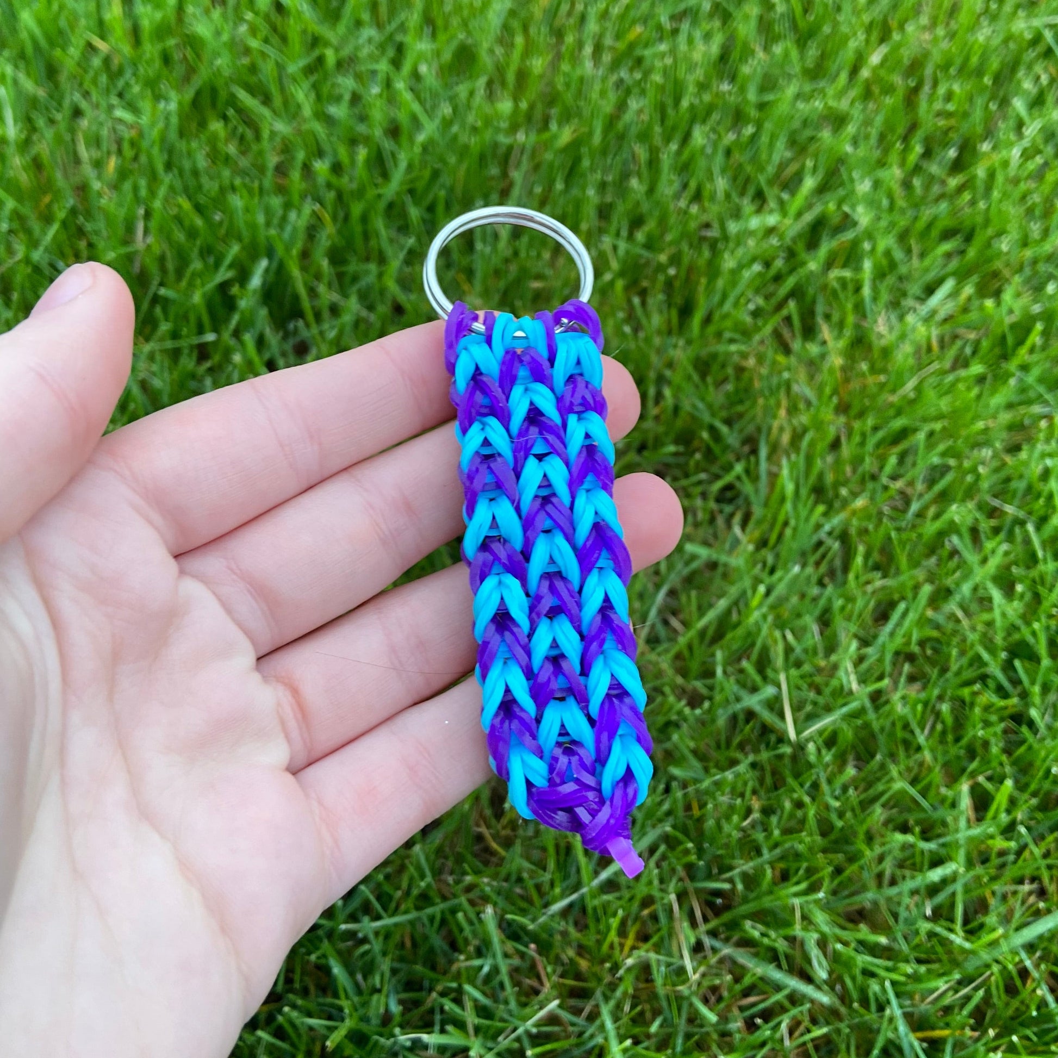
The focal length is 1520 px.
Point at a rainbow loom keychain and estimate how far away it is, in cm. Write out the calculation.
Location: (549, 555)
Opposite edges: (502, 206), (586, 846)
Apparent size = √((586 - 502)² + (846 - 206)²) = 645 px
Actual size ≈ 10.5 cm
Distance = focal length · actual size / apparent size = 1520 · 10.5 / 645 = 24.7 cm
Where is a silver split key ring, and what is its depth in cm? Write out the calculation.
Location: (503, 218)
Opposite edges: (422, 262), (579, 239)
Apparent size = √((579 - 422)² + (262 - 239)²) = 159 px
Actual size ≈ 2.8 cm
Distance = focal length · actual size / apparent size = 1520 · 2.8 / 159 = 26.8 cm
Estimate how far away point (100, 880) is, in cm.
22.8
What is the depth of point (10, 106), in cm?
29.8
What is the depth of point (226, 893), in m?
0.234
